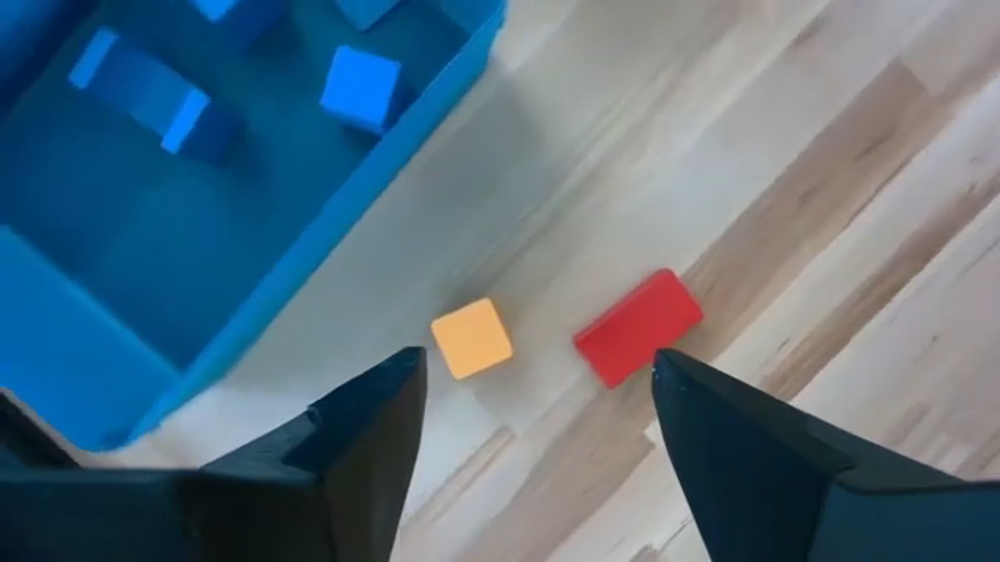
<question>With the camera at the origin and axes x right, y down, z forward, what are the coordinates of the red bar in centimeters?</question>
<answer>(6.7, 2.0, 24.7)</answer>
